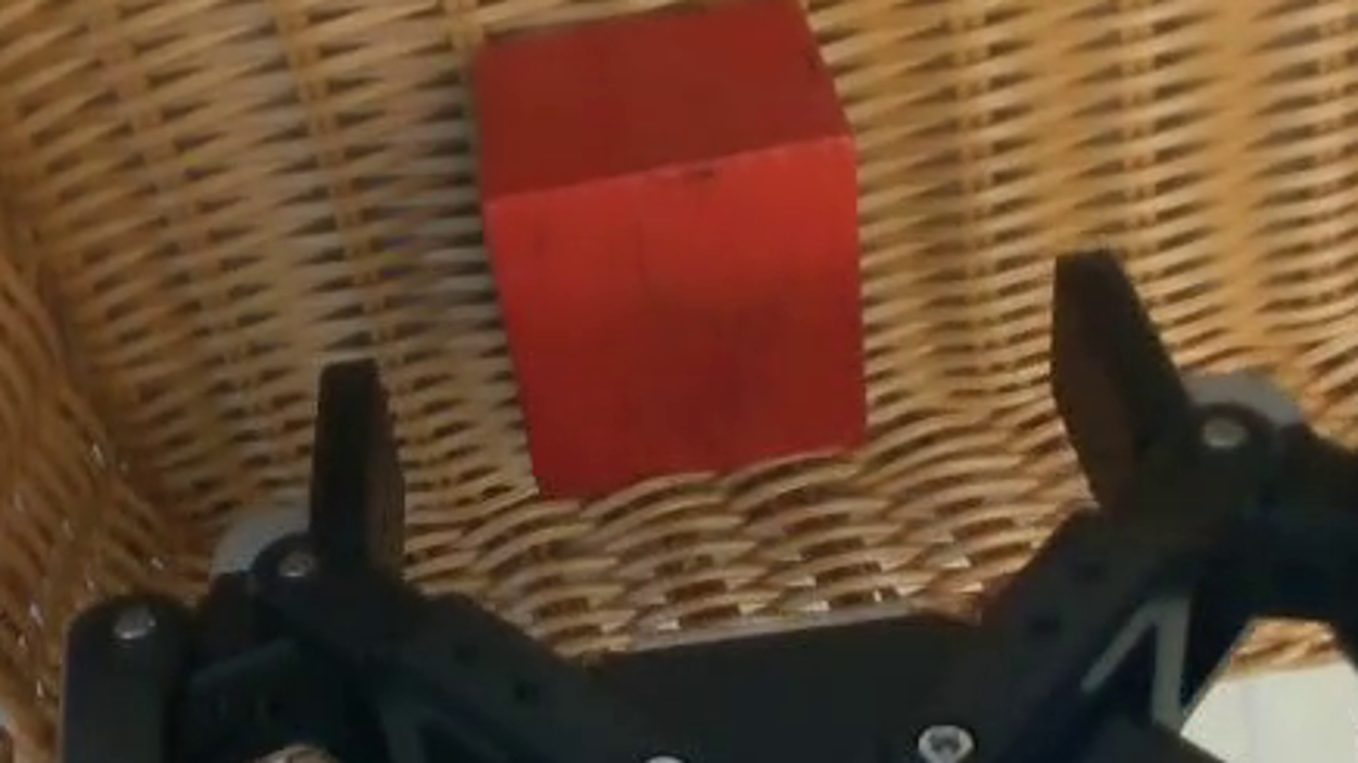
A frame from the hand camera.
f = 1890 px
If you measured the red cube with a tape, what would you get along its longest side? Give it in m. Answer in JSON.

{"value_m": 0.069}

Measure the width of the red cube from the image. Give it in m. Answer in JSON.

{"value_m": 0.048}

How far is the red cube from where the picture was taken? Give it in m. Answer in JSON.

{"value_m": 0.249}

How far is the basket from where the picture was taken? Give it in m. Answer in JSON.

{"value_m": 0.297}

